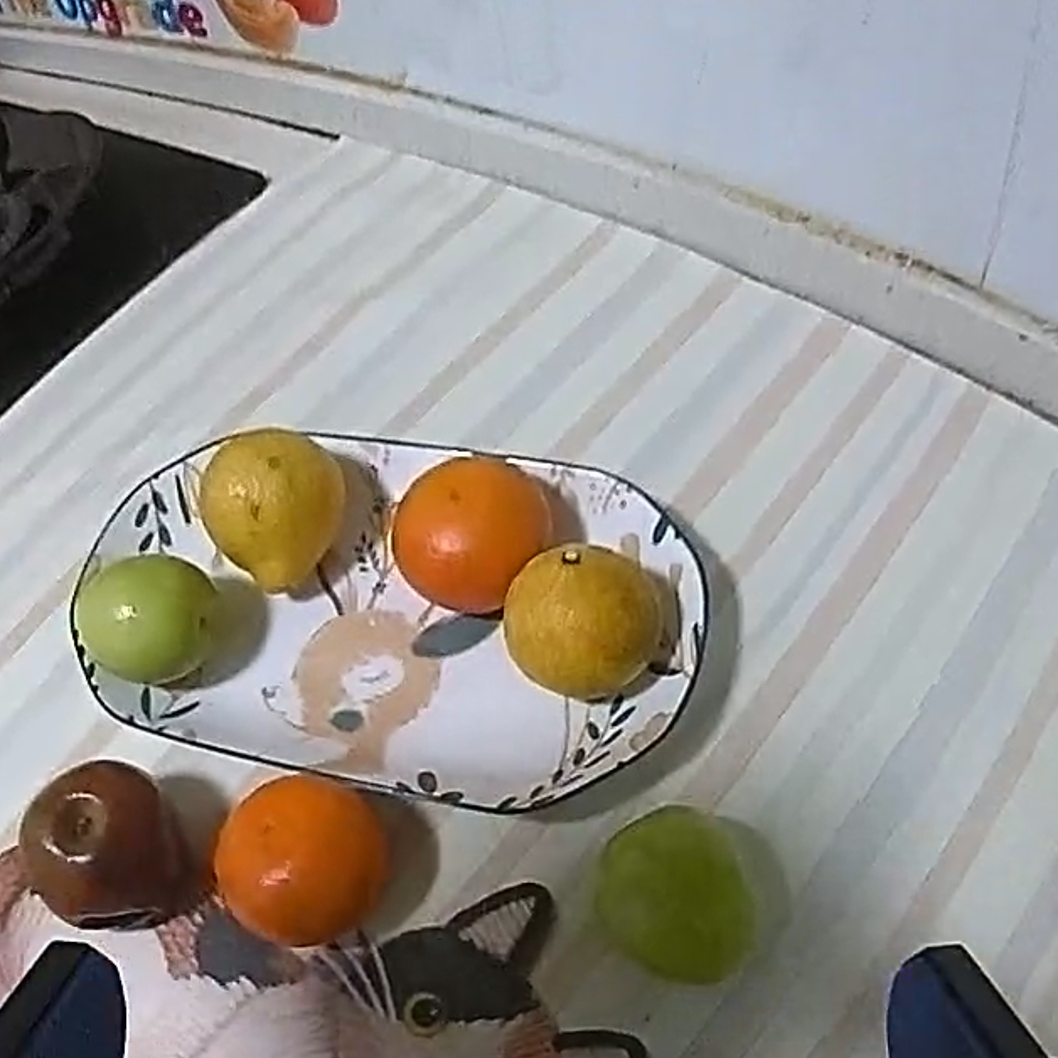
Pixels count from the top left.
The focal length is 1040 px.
Relative to the dark red apple, is steering to the left a move away from or toward it? Answer: Toward
Suppose this photo were printed on window glass so it reads correctly from indoors. Seen from outdoors, is the dark red apple to the left or right of the green fruit near 674,895? Answer: Right
